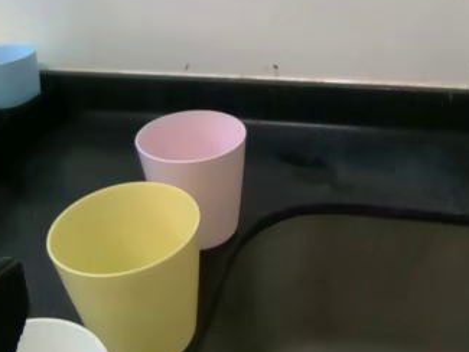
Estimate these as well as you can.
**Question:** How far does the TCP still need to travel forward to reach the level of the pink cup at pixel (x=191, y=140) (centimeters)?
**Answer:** 25.3 centimeters

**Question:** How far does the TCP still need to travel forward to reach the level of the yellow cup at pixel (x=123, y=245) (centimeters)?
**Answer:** 14.4 centimeters

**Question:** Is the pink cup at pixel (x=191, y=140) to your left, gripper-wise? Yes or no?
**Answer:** yes

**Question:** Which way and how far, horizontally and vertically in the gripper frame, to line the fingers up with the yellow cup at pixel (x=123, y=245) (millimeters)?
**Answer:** 81 millimeters left, then 118 millimeters down

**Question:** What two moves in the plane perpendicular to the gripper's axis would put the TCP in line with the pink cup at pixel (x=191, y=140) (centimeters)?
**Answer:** 5.5 centimeters left, then 10.8 centimeters down

